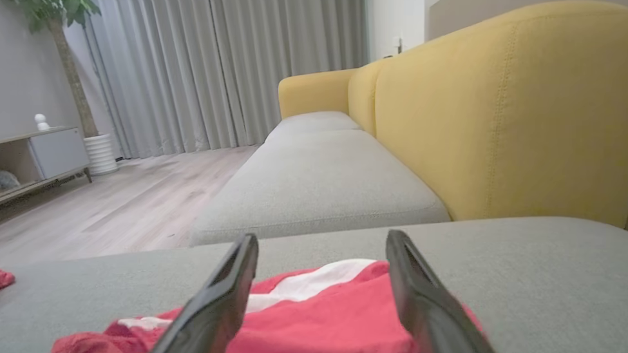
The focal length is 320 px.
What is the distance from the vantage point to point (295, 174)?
0.856 metres

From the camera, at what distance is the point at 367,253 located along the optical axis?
0.380 meters

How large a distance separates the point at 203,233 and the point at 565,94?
2.276ft

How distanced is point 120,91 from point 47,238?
254.0cm

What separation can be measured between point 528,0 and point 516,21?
19.08 inches

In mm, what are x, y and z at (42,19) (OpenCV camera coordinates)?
(-2336, -1352, 2852)

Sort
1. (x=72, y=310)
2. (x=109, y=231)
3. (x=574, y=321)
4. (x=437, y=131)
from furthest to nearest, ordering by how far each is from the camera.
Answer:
(x=109, y=231)
(x=437, y=131)
(x=72, y=310)
(x=574, y=321)

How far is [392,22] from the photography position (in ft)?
7.913

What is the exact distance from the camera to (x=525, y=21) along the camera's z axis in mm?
535

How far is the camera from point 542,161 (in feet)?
1.774

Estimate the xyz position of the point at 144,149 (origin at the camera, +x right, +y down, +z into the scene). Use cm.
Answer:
(-202.4, -32.0, 388.4)

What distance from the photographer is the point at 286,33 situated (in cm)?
359.9

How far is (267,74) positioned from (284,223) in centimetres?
332.3

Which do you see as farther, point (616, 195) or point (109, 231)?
point (109, 231)

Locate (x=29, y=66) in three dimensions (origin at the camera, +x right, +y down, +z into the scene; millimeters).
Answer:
(-2431, -944, 2790)

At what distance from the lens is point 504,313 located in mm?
260

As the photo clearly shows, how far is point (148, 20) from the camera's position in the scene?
356.5 cm

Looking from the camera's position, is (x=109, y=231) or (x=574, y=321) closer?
(x=574, y=321)

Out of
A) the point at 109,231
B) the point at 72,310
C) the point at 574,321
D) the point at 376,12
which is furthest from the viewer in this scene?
the point at 376,12

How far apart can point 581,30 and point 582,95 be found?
0.318ft

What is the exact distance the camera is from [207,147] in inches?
153.32

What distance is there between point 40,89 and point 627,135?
3.817 metres

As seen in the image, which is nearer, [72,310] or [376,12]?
[72,310]
